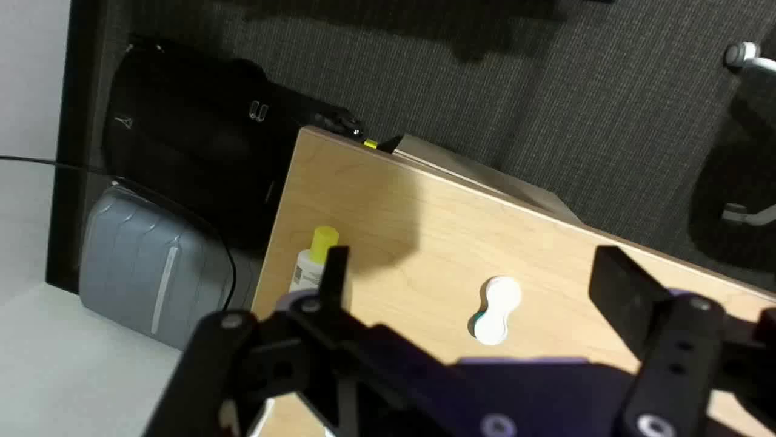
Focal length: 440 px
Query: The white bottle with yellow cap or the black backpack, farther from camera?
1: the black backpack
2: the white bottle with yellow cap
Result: 1
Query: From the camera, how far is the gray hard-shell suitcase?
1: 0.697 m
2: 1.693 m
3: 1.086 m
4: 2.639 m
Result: 3
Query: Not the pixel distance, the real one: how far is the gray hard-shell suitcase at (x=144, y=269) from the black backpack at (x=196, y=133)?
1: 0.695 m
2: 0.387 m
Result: 2
